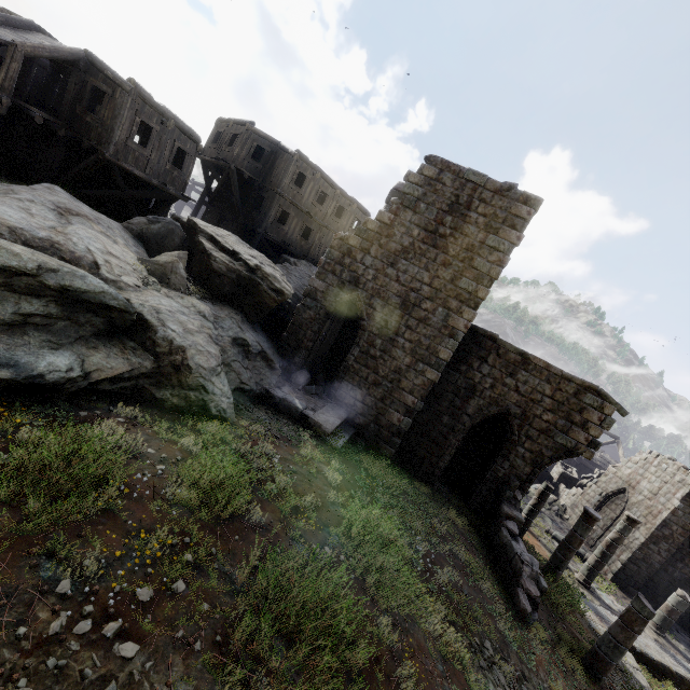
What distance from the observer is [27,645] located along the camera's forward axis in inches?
116

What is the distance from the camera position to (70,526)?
4055 mm

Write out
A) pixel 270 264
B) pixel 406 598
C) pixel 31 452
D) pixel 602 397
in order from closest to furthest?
pixel 31 452 → pixel 406 598 → pixel 602 397 → pixel 270 264

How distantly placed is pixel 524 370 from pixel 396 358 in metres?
4.74

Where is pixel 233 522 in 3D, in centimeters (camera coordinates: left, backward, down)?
(181, -560, 288)

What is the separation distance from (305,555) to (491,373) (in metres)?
9.91

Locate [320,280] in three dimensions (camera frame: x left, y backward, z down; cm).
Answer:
(94, -1343, -250)

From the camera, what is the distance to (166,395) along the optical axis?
7840 mm

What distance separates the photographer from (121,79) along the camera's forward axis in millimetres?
13539

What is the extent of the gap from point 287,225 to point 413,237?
46.9 ft

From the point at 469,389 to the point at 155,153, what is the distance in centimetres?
1732

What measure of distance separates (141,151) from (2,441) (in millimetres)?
15038

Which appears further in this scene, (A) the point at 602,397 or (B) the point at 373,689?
(A) the point at 602,397

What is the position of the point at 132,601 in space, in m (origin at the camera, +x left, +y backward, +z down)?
(2.28, -3.70, 2.75)

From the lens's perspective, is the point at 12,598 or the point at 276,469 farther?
the point at 276,469

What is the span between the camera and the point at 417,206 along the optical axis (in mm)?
12422

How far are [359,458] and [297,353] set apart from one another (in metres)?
4.83

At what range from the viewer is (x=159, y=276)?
35.2 feet

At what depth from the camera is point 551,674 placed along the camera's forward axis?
772 cm

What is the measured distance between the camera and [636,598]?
9.32m

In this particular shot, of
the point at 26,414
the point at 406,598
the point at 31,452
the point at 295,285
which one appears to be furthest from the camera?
the point at 295,285

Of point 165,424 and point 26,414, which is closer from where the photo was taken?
point 26,414

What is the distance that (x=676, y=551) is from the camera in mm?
17469
